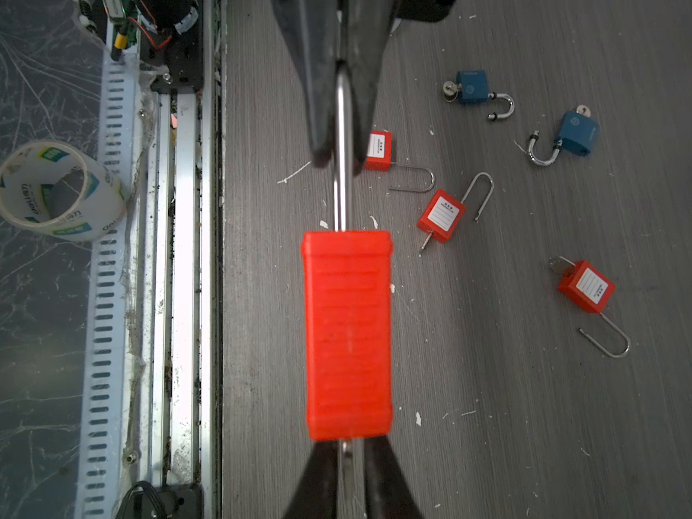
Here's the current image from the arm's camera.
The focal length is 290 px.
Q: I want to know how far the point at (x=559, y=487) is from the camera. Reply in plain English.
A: In camera coordinates, the point at (x=559, y=487) has a depth of 30.7 cm.
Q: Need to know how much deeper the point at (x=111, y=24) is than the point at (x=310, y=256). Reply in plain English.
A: Relative to the camera, the point at (x=111, y=24) is deeper than the point at (x=310, y=256) by 28.8 cm.
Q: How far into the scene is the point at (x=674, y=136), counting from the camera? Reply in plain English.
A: The camera sees the point at (x=674, y=136) at a depth of 37.9 cm.
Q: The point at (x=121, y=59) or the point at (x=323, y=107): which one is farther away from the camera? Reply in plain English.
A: Looking at the point at (x=121, y=59) and the point at (x=323, y=107), the one further back is the point at (x=121, y=59).
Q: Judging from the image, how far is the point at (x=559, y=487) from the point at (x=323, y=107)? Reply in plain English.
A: The segment joining the point at (x=559, y=487) and the point at (x=323, y=107) has a length of 42.9 cm.
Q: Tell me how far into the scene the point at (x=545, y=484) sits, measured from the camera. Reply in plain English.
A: The camera is separated from the point at (x=545, y=484) by 30.7 cm.
